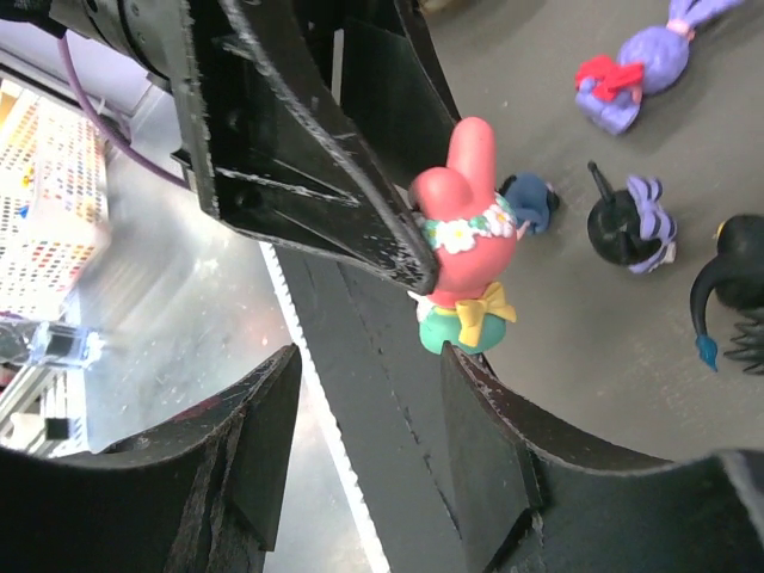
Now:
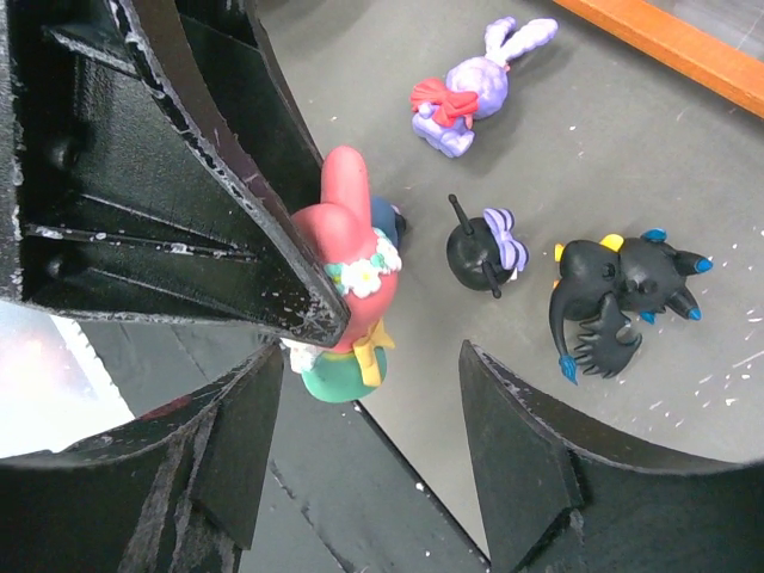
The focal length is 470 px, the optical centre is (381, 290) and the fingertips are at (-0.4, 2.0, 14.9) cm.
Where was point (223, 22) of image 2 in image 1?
[377, 16]
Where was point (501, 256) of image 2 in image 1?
[641, 225]
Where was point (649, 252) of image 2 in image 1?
out of view
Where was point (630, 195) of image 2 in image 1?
out of view
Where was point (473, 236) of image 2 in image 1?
[613, 206]
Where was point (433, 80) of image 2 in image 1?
[602, 56]
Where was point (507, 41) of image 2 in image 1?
[695, 6]
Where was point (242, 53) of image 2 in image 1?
[395, 43]
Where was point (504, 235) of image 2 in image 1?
[646, 204]
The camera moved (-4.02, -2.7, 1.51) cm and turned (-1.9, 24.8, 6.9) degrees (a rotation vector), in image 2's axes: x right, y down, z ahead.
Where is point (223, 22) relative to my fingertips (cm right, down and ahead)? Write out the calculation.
Same point in image 1: (377, 16)
Lens distortion: small
Corrected for the turn = (377, 16) rotated by (1.9, -24.8, -6.9) degrees = (115, -25)
Disparity in x = 115 − 223 = -108 px
Pixels from centre = 115 − 381 = -266 px
Depth = (focal length × move right − pixels from centre × move ahead) ÷ disparity = (470 × (-4.02) − (-266) × 1.51) ÷ (-108) = (-1889.4 − (-401.66)) ÷ (-108) = -1487.74 ÷ (-108) = 13.8 cm
Right of the camera = (x − centre x) × depth ÷ focal length = (223 − 381) × 13.8 ÷ 470 = -4.6 cm
Down from the camera = (y − centre y) × depth ÷ focal length = (22 − 290) × 13.8 ÷ 470 = -7.9 cm
From the fingertips = (right, down, depth) − fingertips = (-4.6, -7.9, 13.8) − (-0.4, 2.0, 14.9) = (-4.2, -9.9, -1.1) cm
If I closed now, would that point be between the fingertips? no
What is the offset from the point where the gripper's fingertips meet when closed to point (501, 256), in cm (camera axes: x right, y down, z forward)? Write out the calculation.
Same point in image 1: (641, 225)
Lens distortion: small
Corrected for the turn = (641, 225) rotated by (1.9, -24.8, -6.9) degrees = (407, 202)
Disparity in x = 407 − 501 = -94 px
Pixels from centre = 407 − 381 = 26 px
Depth = (focal length × move right − pixels from centre × move ahead) ÷ disparity = (470 × (-4.02) − 26 × 1.51) ÷ (-94) = (-1889.4 − 39.26) ÷ (-94) = -1928.66 ÷ (-94) = 20.5 cm
Right of the camera = (x − centre x) × depth ÷ focal length = (501 − 381) × 20.5 ÷ 470 = 5.2 cm
Down from the camera = (y − centre y) × depth ÷ focal length = (256 − 290) × 20.5 ÷ 470 = -1.5 cm
From the fingertips = (right, down, depth) − fingertips = (5.2, -1.5, 20.5) − (-0.4, 2.0, 14.9) = (5.6, -3.5, 5.6) cm
If I closed now, would that point be between the fingertips? no
